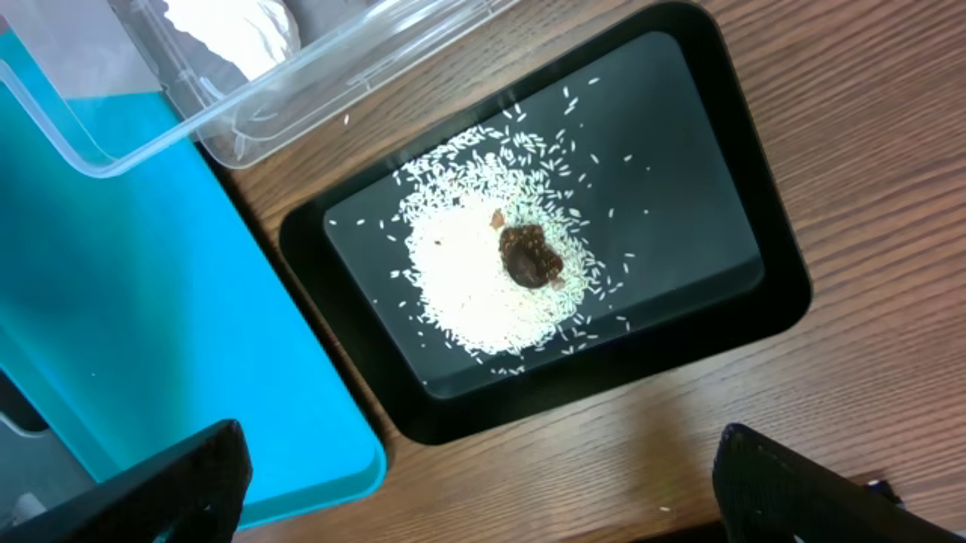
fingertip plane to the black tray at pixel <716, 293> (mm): 203
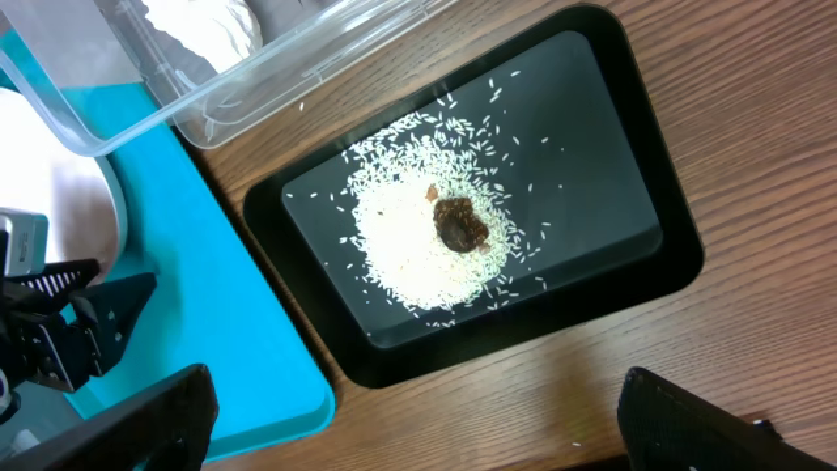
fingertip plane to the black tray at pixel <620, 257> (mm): 202
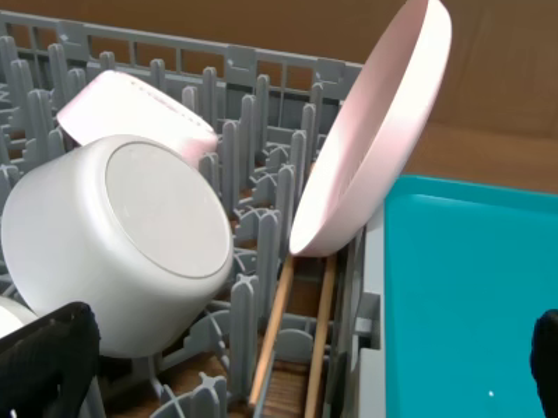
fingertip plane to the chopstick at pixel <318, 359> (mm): 111
